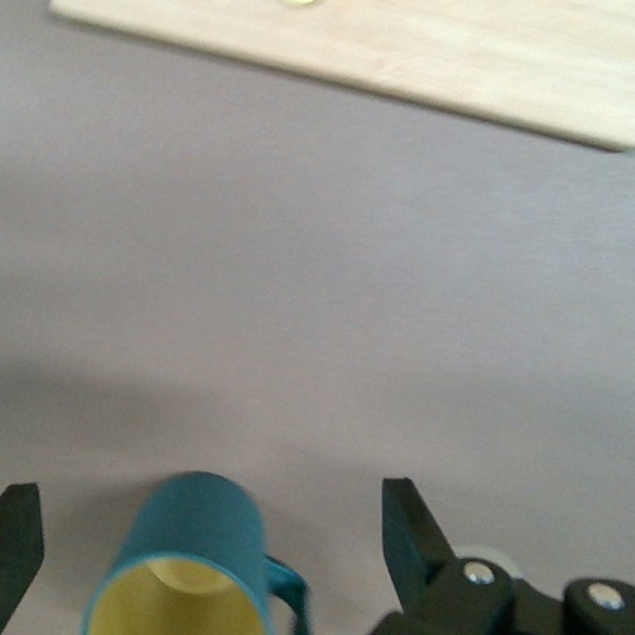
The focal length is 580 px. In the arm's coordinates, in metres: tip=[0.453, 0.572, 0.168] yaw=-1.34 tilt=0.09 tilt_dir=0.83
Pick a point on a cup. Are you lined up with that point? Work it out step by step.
Cup: at (175, 545)
Going straight down, the gripper lands at: (246, 371)
Offset right in the picture ≈ -0.026 m
Offset up in the picture ≈ -0.060 m
Picture right, in the arm's axes = (cos(yaw), sin(yaw)) = (cos(-1.34), sin(-1.34)) = (0.229, -0.973)
Picture up, in the arm's axes = (-sin(yaw), cos(yaw)) = (0.973, 0.229)
Move = offset right * picture right + offset up * picture up = -0.026 * (0.229, -0.973) + (-0.060) * (0.973, 0.229) = (-0.064, 0.012) m
New position = tip + move = (0.453, 0.572) + (-0.064, 0.012) = (0.389, 0.584) m
Length of the move = sqrt((-0.064)^2 + 0.012^2) = 0.065 m
Lined up (within 0.02 m)? 0.065 >= 0.02, so no
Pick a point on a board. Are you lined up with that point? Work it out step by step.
Board: at (530, 21)
Going straight down, the gripper lands at: (246, 371)
Offset right in the picture ≈ 0.150 m
Offset up in the picture ≈ 0.184 m
Picture right, in the arm's axes = (cos(yaw), sin(yaw)) = (cos(-1.34), sin(-1.34)) = (0.229, -0.973)
Picture up, in the arm's axes = (-sin(yaw), cos(yaw)) = (0.973, 0.229)
Move = offset right * picture right + offset up * picture up = 0.150 * (0.229, -0.973) + 0.184 * (0.973, 0.229) = (0.213, -0.104) m
New position = tip + move = (0.453, 0.572) + (0.213, -0.104) = (0.666, 0.468) m
Length of the move = sqrt(0.213^2 + (-0.104)^2) = 0.237 m
Lined up (within 0.02 m)? 0.237 >= 0.02, so no
